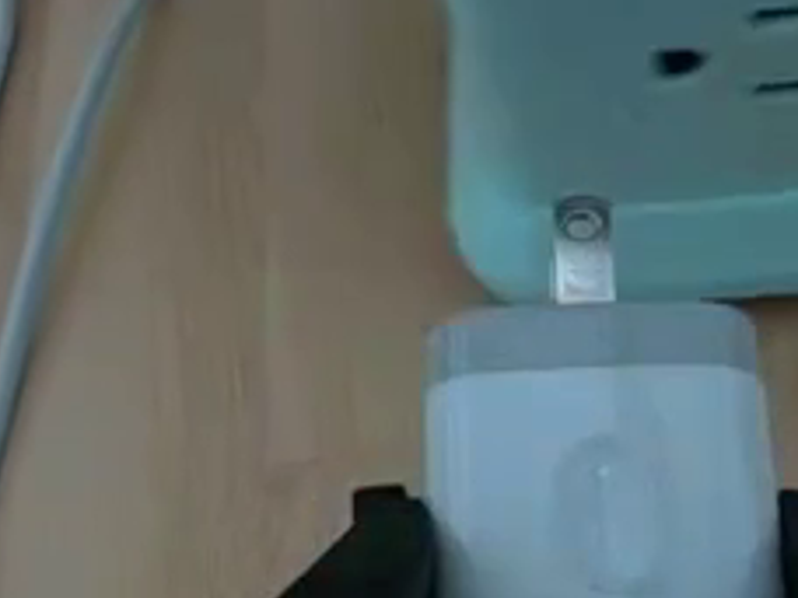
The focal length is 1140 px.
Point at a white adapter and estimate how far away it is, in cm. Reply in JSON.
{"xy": [603, 484], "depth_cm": 9.8}
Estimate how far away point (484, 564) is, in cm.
9.7
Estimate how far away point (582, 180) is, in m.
0.147
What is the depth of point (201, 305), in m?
0.187
